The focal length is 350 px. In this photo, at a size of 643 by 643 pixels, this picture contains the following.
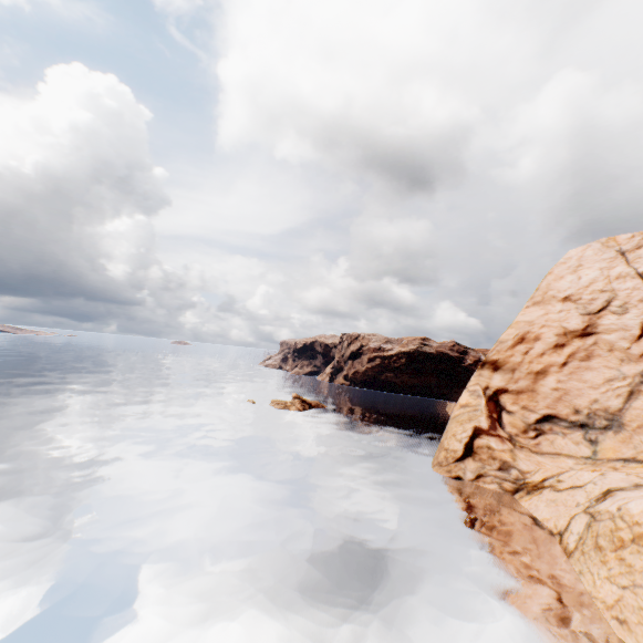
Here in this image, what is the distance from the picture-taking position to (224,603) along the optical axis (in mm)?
14421

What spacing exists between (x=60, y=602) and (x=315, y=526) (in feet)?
40.0

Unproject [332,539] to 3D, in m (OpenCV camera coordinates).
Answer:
(0.62, 12.11, 19.93)

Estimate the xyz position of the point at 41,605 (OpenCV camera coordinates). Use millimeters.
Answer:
(-10303, 10486, 13391)

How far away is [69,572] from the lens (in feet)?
50.1

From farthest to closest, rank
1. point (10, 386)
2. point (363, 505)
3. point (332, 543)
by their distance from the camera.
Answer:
point (10, 386)
point (363, 505)
point (332, 543)

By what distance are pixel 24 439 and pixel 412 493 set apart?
32.8 metres

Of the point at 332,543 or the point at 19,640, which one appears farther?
the point at 332,543

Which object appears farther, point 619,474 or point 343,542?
point 619,474

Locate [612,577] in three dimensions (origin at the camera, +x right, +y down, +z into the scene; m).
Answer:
(13.44, 11.82, 16.54)

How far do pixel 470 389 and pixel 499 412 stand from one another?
13.0 feet

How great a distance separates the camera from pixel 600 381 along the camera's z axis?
34.9m

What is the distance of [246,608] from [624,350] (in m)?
40.0

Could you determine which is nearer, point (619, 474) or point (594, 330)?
point (619, 474)

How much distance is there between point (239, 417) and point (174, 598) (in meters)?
33.5

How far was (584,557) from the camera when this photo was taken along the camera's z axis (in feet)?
62.5

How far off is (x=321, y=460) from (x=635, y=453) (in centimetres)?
2667

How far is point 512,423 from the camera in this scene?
125 ft

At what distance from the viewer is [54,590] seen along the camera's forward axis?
14206 millimetres

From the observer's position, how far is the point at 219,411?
50.4 m

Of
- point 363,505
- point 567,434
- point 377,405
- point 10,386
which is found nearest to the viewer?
point 363,505

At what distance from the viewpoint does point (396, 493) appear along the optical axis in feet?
89.9

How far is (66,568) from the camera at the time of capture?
1551 cm
